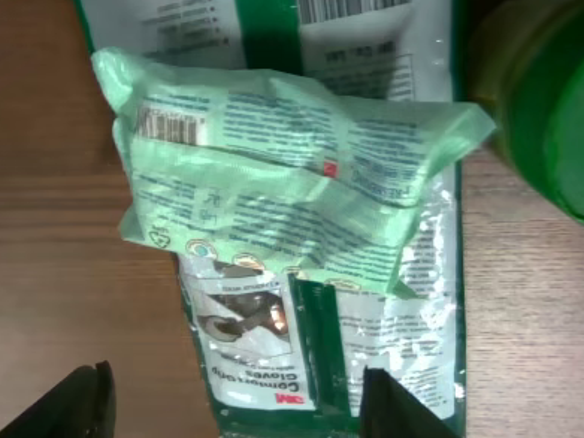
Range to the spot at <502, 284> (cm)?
Roughly 25 cm.

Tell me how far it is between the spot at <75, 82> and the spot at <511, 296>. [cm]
23 cm

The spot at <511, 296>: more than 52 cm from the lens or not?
no

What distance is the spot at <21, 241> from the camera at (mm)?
Somewhere near 241 mm.

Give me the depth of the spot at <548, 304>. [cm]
Looks like 26 cm.

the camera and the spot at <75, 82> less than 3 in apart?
no

